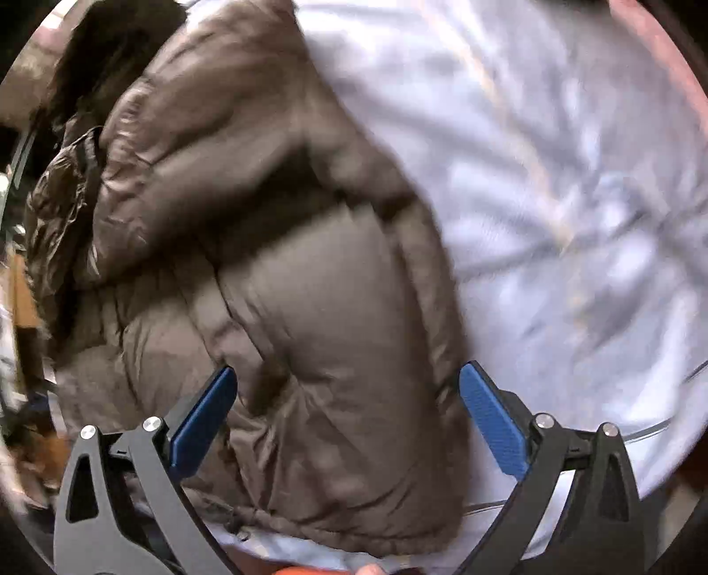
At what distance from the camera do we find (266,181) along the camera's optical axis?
0.147 m

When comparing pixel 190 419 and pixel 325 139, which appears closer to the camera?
pixel 190 419

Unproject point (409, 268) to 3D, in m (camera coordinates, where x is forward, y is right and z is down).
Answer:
(0.152, 0.033, -0.011)

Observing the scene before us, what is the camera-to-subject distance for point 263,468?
0.551ft

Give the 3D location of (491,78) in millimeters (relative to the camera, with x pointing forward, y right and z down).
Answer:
(148, 113, -169)

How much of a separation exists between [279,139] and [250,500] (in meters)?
0.291

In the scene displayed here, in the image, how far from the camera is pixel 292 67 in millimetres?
137

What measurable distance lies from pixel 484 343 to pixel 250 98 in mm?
221

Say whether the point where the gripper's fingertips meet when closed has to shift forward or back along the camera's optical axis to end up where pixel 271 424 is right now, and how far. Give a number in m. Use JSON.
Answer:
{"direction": "forward", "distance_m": 0.038}

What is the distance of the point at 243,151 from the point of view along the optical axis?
5.38 inches

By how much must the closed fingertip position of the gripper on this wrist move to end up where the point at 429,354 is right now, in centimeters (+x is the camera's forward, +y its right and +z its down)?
(2.3, 4.4, 0.2)

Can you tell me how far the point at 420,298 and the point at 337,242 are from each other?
0.183 ft

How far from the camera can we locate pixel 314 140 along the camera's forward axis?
5.51 inches

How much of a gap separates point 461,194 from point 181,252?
203 mm

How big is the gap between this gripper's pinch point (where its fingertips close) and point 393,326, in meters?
0.030

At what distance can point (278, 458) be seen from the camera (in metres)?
0.166

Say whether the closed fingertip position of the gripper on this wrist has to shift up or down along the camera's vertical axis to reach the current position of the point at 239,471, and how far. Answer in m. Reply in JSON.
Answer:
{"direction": "down", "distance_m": 0.121}

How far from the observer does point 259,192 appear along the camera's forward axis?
0.152 metres

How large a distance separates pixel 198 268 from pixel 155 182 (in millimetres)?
70

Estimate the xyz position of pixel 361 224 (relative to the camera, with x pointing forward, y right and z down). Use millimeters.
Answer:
(145, 5, -35)

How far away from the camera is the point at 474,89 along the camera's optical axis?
15.3 cm

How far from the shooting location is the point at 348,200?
0.150 m

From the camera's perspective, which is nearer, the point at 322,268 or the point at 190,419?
the point at 190,419

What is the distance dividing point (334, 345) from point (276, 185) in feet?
0.328
